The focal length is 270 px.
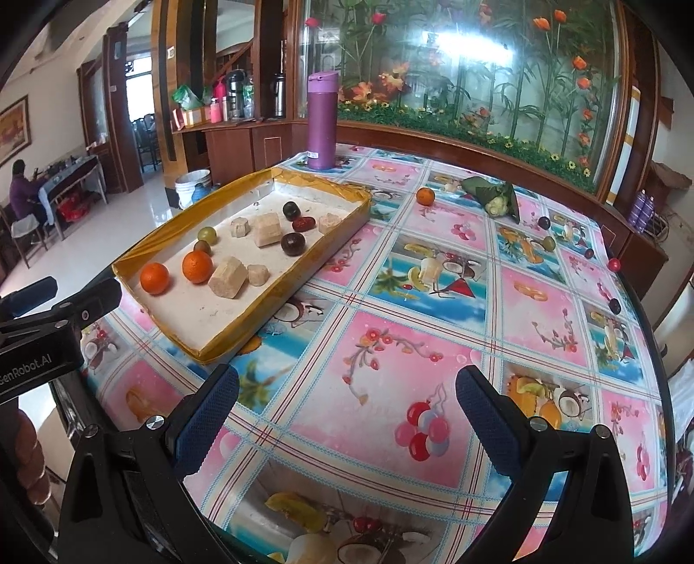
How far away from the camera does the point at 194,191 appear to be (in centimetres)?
149.1

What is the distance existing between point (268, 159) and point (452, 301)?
1502 millimetres

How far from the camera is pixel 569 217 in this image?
431 millimetres

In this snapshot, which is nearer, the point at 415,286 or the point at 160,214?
the point at 415,286

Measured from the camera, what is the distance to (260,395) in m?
0.175

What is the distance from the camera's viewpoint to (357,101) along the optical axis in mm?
1140

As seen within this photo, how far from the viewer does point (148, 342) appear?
7.60 inches

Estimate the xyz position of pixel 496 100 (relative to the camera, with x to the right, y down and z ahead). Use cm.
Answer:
(73.9, -92.1, 89.4)

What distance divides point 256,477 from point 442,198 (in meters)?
0.489

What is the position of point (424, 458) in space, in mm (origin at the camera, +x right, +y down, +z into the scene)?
(53, 112, 145)

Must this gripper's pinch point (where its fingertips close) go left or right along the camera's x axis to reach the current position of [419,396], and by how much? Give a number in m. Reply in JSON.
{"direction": "right", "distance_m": 0.054}

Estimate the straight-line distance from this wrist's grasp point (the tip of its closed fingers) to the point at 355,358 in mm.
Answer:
78

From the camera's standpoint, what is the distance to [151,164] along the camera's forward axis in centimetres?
314.6

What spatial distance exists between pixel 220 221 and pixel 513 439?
0.389 m

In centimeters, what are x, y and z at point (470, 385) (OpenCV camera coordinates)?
(5.0, 3.8, 9.2)

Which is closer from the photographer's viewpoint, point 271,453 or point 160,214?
point 271,453

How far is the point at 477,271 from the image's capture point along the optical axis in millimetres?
294

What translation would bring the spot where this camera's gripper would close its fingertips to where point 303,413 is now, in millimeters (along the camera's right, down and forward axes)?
(-29, 48, 39)

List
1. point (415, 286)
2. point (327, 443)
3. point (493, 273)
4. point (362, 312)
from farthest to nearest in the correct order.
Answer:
point (493, 273) → point (415, 286) → point (362, 312) → point (327, 443)

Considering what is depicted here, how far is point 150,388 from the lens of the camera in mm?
160

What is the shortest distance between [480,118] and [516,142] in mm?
215

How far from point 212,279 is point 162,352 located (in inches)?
3.26

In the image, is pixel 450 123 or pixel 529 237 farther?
pixel 450 123

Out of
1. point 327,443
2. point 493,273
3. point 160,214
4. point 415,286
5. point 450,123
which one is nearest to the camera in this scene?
point 327,443

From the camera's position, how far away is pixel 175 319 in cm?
21.8

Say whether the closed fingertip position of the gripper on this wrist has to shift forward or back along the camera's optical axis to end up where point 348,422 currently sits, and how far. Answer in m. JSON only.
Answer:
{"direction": "forward", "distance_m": 0.036}

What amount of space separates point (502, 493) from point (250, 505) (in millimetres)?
165
